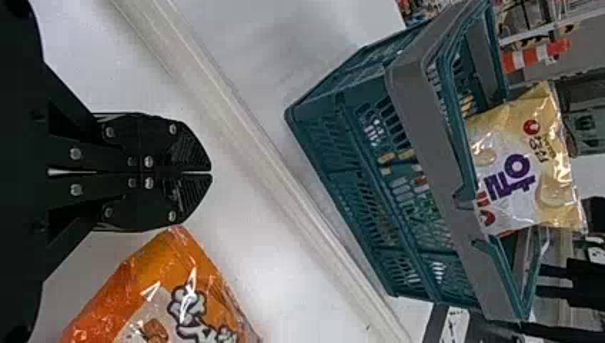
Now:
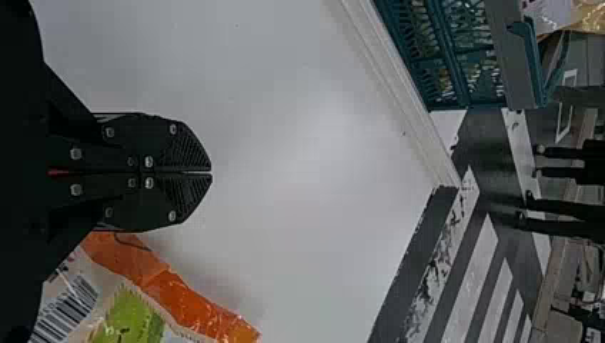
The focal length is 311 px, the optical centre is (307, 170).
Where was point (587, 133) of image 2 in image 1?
[565, 248]
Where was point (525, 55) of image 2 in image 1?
[494, 270]
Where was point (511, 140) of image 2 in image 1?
hidden
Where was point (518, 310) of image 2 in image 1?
out of view
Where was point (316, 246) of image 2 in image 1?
out of view
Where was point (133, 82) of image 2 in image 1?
out of view
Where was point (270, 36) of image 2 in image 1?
hidden
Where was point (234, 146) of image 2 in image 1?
out of view
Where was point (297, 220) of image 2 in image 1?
out of view
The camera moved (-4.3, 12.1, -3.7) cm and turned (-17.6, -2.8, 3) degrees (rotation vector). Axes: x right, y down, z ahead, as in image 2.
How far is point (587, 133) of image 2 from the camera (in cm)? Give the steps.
Same point in image 1: (565, 248)
Lens distortion: small
Corrected for the turn = (565, 248) rotated by (17.6, 2.8, -3) degrees = (587, 138)
Parallax in y = 138 - 133 = 5 px, too small to triangulate
Depth ≈ 608.2 cm
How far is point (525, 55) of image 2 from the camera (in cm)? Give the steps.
Same point in image 1: (494, 270)
Lens distortion: small
Corrected for the turn = (494, 270) rotated by (17.6, 2.8, -3) degrees = (509, 163)
Parallax in y = 163 - 55 = 108 px
Pixels from centre = 163 - 170 = -7 px
Depth = (focal length * move down - pixels from centre * move ahead) / parallax = (311 * 12.1 - (-7) * (-3.7)) / 108 = (3763.1 - 25.9) / 108 = 3737.2 / 108 = 34.6 cm
